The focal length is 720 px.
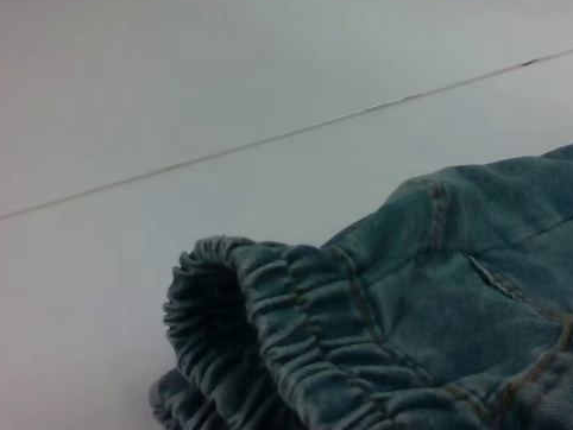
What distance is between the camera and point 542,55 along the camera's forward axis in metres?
0.551

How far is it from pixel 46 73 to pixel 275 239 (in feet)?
0.918

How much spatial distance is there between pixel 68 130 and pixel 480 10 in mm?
390

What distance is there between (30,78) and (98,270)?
255mm

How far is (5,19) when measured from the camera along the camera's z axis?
0.650m

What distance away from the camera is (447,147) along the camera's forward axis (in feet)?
1.396

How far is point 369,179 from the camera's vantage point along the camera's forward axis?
39.3 centimetres

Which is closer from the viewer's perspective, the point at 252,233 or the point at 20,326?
the point at 20,326

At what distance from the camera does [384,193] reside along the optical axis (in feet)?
1.254

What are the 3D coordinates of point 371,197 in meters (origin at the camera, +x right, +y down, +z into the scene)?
(0.044, -0.009, 0.378)

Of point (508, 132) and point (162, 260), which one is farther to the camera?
point (508, 132)

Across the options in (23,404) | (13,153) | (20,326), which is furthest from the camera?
(13,153)

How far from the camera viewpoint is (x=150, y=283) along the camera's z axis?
31.8cm

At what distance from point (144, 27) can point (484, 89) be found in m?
0.295

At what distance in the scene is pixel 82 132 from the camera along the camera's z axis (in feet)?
1.458

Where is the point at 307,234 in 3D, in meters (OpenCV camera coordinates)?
(0.010, 0.009, 0.349)

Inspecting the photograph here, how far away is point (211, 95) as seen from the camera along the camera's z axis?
49.2 cm

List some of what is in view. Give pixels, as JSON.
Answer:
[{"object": "gathered waist", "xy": [268, 348]}]
